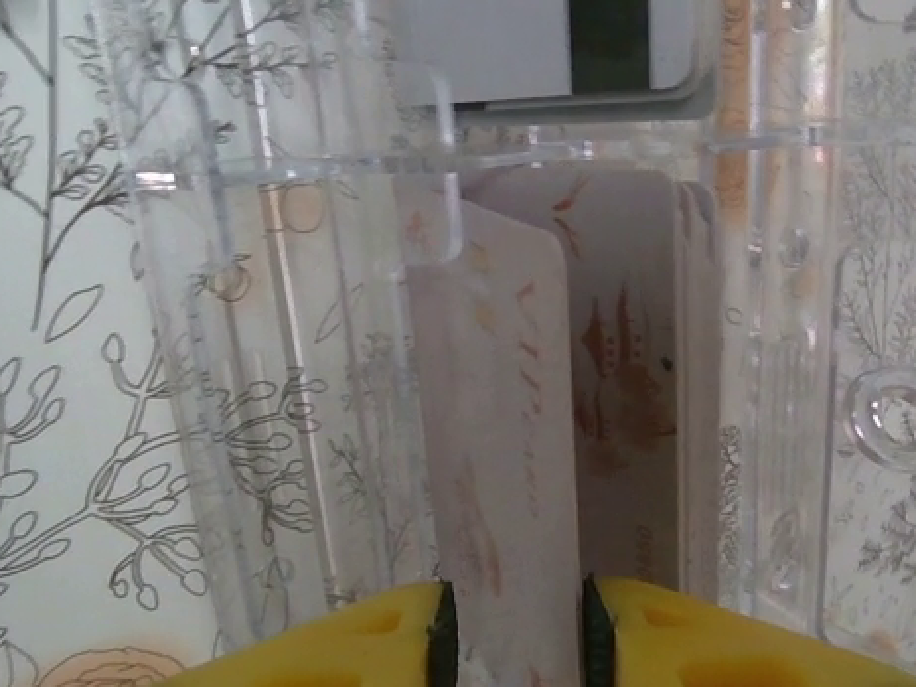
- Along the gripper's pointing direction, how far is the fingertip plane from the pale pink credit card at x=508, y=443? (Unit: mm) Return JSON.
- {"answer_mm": 19}
